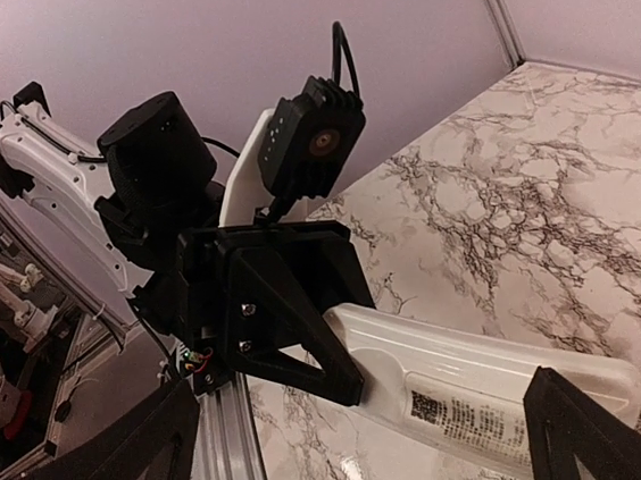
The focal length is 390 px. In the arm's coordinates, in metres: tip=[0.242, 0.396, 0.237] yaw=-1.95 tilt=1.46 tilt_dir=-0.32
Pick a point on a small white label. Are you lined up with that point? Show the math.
Small white label: pixel (475, 422)
Where the gripper would land if lowered vertically: (429, 454)
Error right in the picture ≈ 0.021 m
Error up in the picture ≈ 0.001 m
Picture right, in the arm's axes = (cos(yaw), sin(yaw)) = (cos(-1.95), sin(-1.95)) = (-0.370, -0.929)
Picture up, in the arm's axes = (-sin(yaw), cos(yaw)) = (0.929, -0.370)
Move = error right × picture right + error up × picture up = 0.021 × (-0.370, -0.929) + 0.001 × (0.929, -0.370) = (-0.007, -0.020) m
Target = tip + move = (0.242, 0.396) + (-0.007, -0.020) = (0.235, 0.376) m
Distance to move = √((-0.007)² + (-0.020)²) = 0.021 m
Lined up (within 0.02 m)? 0.021 ≥ 0.02, so no
